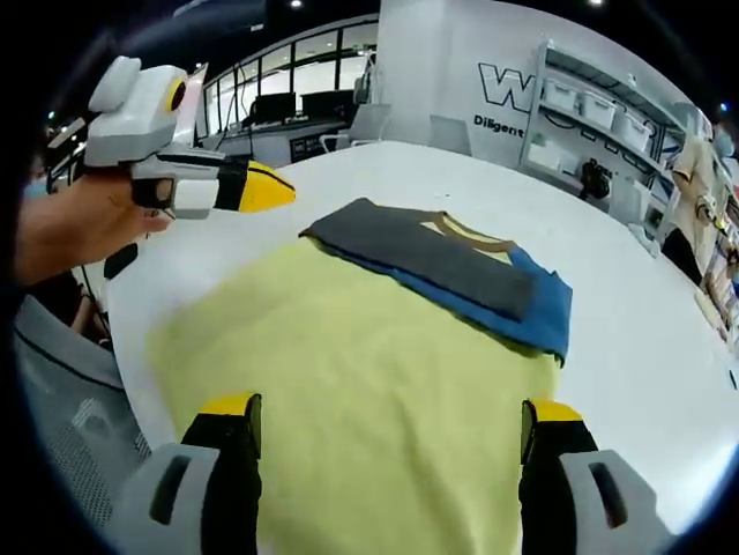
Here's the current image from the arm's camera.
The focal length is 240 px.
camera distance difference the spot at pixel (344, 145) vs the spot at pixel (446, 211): 157.1 cm
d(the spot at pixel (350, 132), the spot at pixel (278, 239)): 213.3 cm
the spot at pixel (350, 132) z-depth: 191.5 cm
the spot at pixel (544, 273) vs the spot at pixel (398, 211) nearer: The spot at pixel (544, 273)
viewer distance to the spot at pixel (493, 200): 47.6 cm
